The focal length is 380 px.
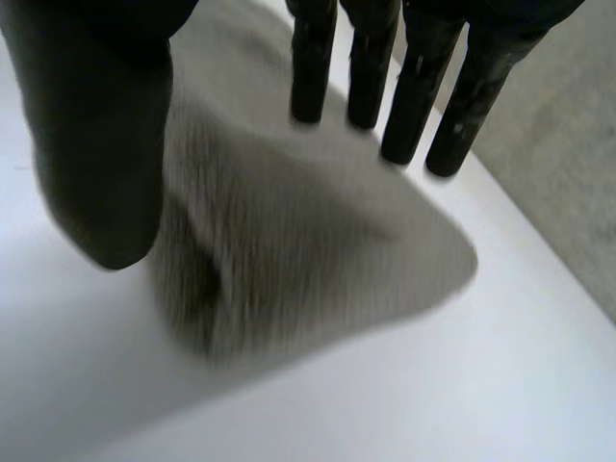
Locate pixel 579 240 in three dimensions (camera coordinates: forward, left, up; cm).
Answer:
(54.2, -39.7, -1.8)

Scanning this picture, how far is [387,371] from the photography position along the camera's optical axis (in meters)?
0.279

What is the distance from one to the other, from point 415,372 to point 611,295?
16.22 inches

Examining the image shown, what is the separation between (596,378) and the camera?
40.3 cm

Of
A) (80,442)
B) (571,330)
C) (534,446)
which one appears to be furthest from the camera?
(571,330)

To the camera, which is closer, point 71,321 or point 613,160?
point 71,321

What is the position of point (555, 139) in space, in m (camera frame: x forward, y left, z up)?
(0.552, -0.369, 0.130)

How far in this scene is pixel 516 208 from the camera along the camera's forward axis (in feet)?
1.914

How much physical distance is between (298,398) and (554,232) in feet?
1.663

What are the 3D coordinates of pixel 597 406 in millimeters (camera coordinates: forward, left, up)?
(371, -289, -176)

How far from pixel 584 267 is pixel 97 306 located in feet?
2.011

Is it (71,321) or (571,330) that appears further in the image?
(571,330)

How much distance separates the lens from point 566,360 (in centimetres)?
39.6

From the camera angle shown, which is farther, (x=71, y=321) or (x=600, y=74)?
(x=600, y=74)

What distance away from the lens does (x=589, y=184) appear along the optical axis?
20.82 inches

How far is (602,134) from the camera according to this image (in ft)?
1.691

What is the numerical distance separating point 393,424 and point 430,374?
0.189 feet

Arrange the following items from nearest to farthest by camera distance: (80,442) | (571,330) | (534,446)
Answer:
(80,442) < (534,446) < (571,330)

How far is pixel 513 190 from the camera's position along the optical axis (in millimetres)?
597

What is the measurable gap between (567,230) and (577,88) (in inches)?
7.97

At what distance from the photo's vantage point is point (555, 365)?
0.382 meters

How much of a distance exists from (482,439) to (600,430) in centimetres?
15.3

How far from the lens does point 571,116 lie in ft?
1.762
